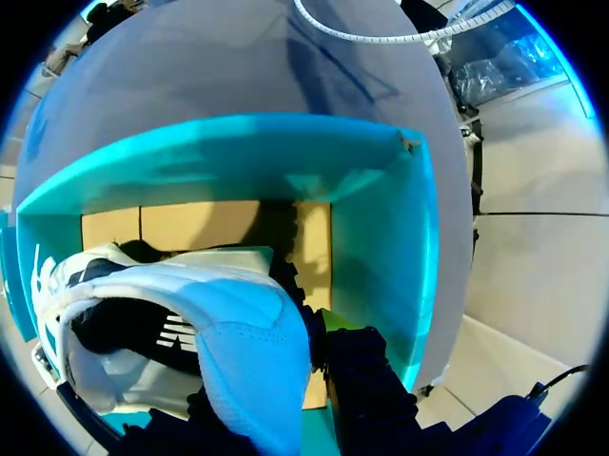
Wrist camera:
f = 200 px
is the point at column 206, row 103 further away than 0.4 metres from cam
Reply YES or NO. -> NO
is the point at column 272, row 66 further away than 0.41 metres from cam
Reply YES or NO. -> NO
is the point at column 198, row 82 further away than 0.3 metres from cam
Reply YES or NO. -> NO
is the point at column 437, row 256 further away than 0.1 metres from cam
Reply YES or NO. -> NO
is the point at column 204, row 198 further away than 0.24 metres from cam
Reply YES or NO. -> NO
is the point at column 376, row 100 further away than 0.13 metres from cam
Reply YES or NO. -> YES
